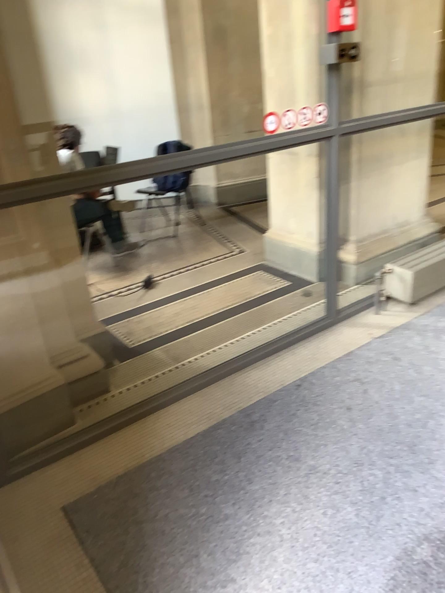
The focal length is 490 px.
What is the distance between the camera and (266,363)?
2684 millimetres

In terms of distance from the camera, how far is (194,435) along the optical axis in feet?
7.27

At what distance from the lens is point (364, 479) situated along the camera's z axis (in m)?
1.89

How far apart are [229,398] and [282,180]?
1.90m

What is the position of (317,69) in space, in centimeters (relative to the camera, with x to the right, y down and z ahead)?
(60, -143, 313)

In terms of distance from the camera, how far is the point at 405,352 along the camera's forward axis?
267cm

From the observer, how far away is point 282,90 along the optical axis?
11.1 feet

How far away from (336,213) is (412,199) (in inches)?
53.0

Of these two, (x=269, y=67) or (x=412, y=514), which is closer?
(x=412, y=514)

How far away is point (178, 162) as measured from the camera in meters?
2.09

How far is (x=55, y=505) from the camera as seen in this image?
1.92m

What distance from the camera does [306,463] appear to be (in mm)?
1994

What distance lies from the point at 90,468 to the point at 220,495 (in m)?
0.59

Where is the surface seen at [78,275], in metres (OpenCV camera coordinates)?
(-0.77, -0.10, 2.61)

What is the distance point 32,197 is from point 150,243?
314cm

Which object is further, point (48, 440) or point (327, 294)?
point (327, 294)

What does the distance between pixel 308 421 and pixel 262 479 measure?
0.40 metres

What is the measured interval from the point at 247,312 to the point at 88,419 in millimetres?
1321

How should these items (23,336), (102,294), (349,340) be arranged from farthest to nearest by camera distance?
1. (102,294)
2. (349,340)
3. (23,336)

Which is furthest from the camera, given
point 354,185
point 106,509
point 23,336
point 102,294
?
point 102,294

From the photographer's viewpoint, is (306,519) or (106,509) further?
(106,509)

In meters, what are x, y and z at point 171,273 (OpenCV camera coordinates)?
(-0.43, -0.18, 4.08)

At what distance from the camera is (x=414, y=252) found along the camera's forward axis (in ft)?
10.7
